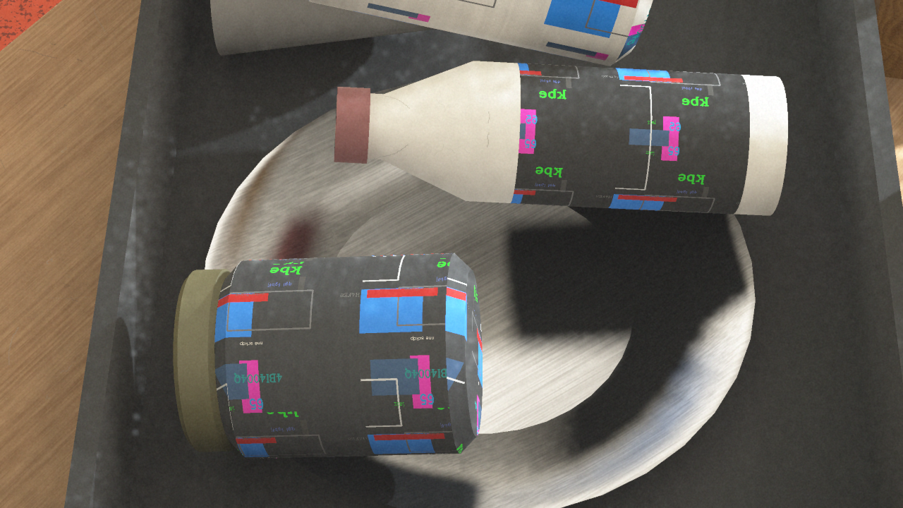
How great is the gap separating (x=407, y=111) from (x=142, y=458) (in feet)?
0.556

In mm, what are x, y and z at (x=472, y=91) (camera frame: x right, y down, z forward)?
(8, -63, 841)

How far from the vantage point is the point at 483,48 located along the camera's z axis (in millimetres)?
970

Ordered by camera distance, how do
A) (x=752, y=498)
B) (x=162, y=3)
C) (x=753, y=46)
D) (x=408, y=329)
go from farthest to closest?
(x=753, y=46) > (x=162, y=3) > (x=752, y=498) > (x=408, y=329)

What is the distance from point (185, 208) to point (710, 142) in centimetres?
22.5

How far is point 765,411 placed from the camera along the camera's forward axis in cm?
84.9

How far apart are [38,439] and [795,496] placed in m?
0.294

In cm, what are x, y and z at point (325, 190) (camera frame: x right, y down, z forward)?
(-5.3, -2.6, 90.5)

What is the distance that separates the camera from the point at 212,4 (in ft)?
2.991

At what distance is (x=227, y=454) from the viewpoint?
838 mm

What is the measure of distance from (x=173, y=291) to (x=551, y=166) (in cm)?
16.7

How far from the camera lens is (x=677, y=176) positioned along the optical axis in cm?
84.6

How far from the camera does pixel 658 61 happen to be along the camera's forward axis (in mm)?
964

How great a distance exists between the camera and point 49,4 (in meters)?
2.148

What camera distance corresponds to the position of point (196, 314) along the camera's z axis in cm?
77.1

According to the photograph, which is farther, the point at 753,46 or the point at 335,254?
the point at 753,46

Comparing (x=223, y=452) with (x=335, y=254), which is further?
(x=335, y=254)
